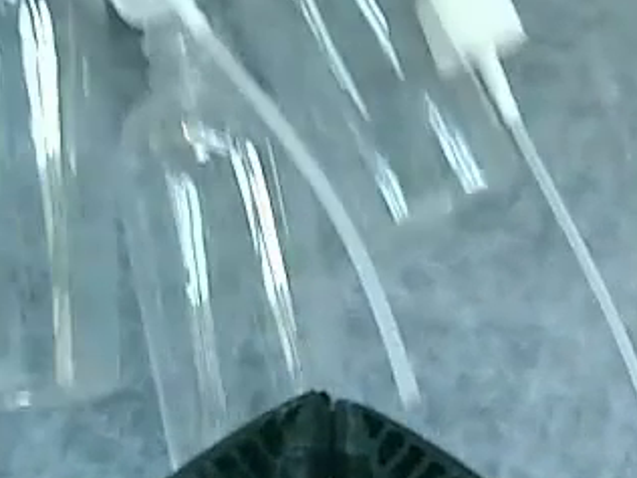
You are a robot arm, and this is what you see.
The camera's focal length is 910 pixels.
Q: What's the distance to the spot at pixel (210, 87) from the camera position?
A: 225 mm
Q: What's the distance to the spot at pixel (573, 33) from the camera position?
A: 236 mm
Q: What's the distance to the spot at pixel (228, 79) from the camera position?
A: 226 mm
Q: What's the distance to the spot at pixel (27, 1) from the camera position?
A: 222 mm
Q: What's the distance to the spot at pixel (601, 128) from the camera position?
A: 236 mm
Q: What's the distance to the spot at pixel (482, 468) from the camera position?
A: 229 mm
